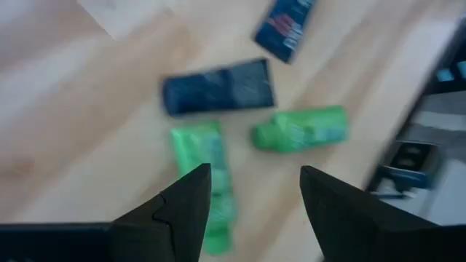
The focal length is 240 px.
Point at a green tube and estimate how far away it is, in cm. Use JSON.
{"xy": [196, 139], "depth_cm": 16.2}
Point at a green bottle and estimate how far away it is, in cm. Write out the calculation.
Position in the image: (301, 130)
Edge pixels: (297, 111), (302, 150)
Apparent size = √((302 − 297)² + (150 − 111)²) = 39 px
Real size ≈ 3.4 cm
Distance from the camera = focal length × real size ÷ apparent size = 240 × 3.4 ÷ 39 = 20.9 cm
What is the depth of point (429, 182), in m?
0.242
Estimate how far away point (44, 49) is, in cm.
14.2
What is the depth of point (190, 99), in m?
0.158
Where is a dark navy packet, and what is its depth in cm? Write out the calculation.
Position in the image: (231, 87)
Edge pixels: (214, 70), (219, 110)
Apparent size = √((219 − 214)² + (110 − 70)²) = 40 px
Real size ≈ 3.0 cm
Distance from the camera = focal length × real size ÷ apparent size = 240 × 3.0 ÷ 40 = 18.0 cm
